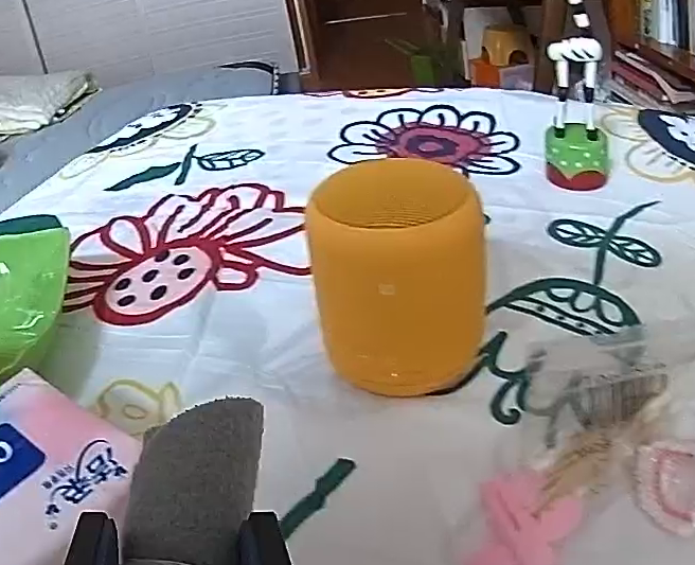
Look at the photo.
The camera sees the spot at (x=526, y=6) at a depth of 2587 mm.
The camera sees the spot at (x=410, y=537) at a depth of 216 mm.
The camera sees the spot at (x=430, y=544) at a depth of 213 mm.
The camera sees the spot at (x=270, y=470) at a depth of 247 mm.
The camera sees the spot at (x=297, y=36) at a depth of 3485 mm.
